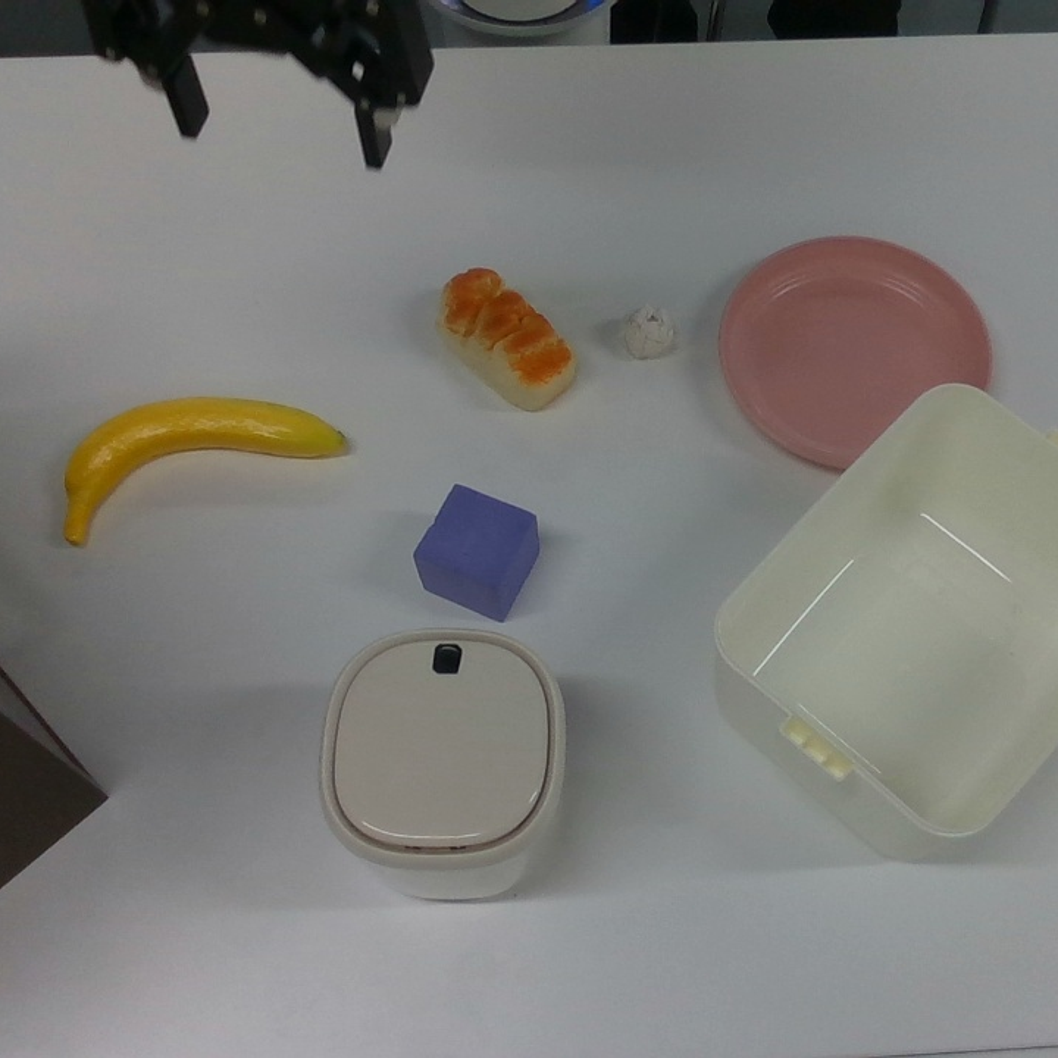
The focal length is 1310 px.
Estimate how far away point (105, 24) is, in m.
0.581
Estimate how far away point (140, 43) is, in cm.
59.4
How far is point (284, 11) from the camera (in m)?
0.554
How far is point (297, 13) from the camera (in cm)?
55.5
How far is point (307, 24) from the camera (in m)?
0.560
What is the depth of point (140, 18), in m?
0.601
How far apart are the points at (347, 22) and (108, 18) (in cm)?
10.5
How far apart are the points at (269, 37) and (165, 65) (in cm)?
6.7
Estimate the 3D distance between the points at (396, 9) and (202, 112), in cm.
14.2
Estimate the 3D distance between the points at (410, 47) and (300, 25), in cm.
4.9
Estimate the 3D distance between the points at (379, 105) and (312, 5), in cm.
5.7
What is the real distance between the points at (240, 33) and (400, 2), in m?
0.075
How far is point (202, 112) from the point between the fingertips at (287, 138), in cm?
4.4
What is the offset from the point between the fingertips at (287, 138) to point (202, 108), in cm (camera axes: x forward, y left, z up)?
0.1, 4.2, 1.5
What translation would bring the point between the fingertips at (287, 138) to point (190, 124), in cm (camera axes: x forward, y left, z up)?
-0.8, 4.5, 0.5
